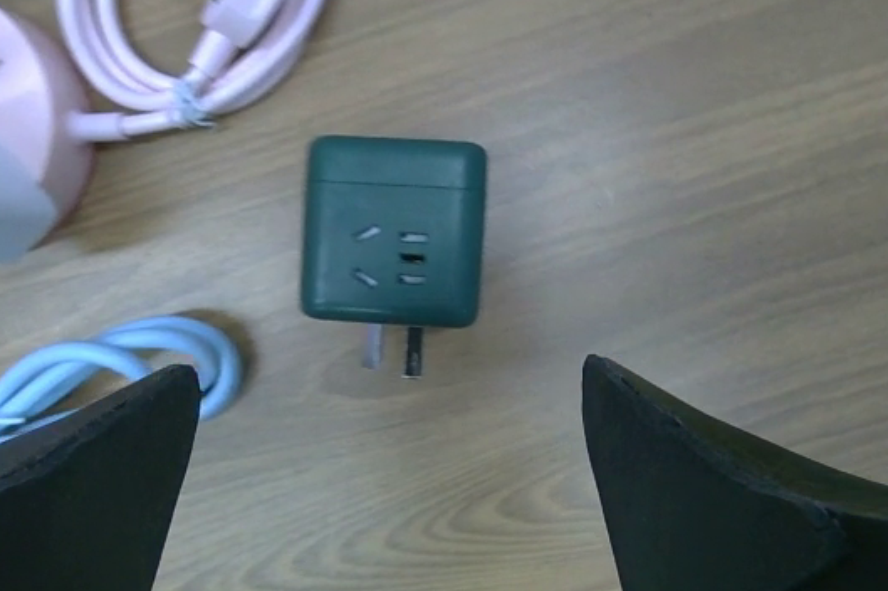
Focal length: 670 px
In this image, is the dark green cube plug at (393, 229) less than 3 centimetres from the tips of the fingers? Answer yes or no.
no

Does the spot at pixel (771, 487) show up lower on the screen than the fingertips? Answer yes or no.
yes

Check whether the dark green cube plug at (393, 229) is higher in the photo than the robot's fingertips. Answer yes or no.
yes

